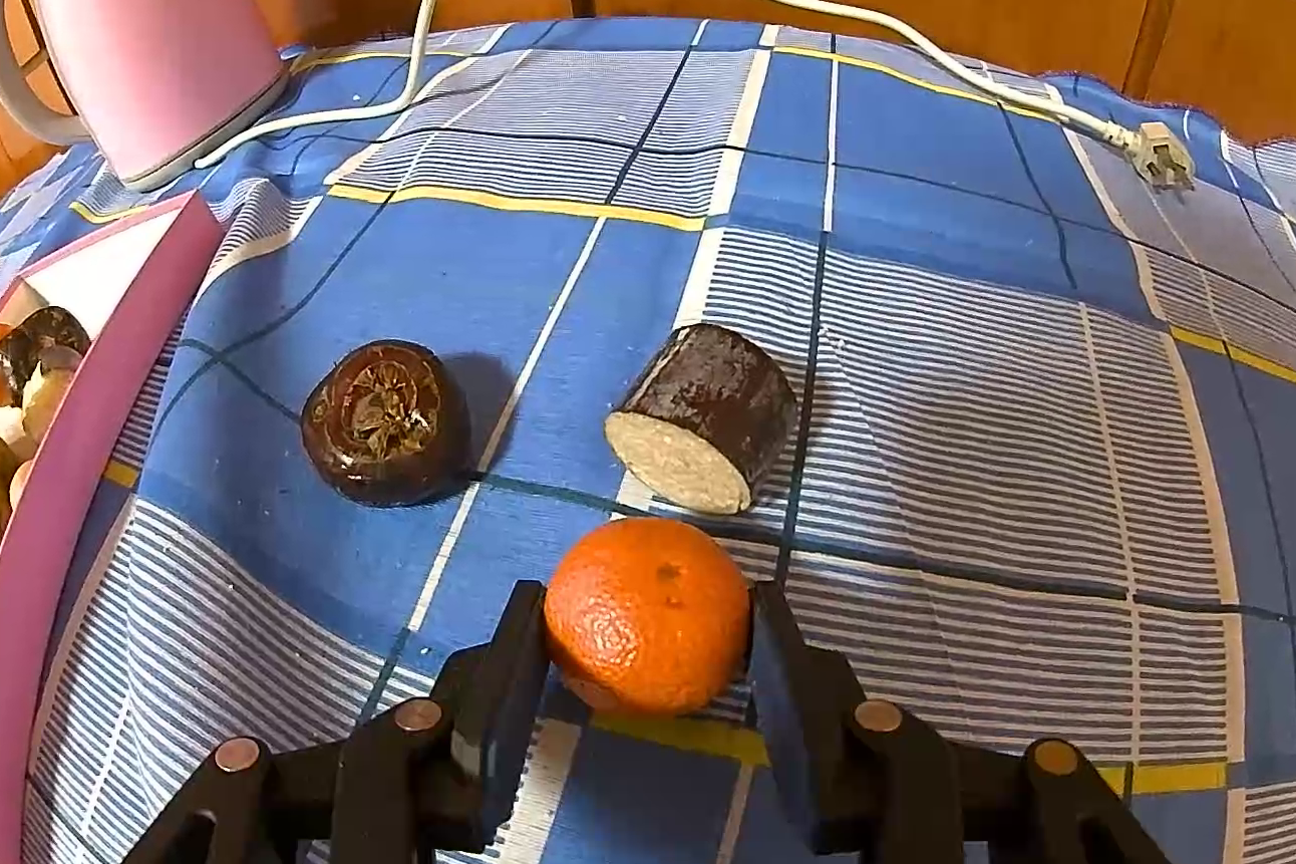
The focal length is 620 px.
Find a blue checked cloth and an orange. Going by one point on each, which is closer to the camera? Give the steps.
Blue checked cloth: at (1118, 478), depth ≈ 13.6 cm
Orange: at (645, 600), depth ≈ 10.1 cm
Depths: 10.1 < 13.6
Closer: orange
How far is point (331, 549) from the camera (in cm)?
13.8
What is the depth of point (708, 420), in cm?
11.8
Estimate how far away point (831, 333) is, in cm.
17.0
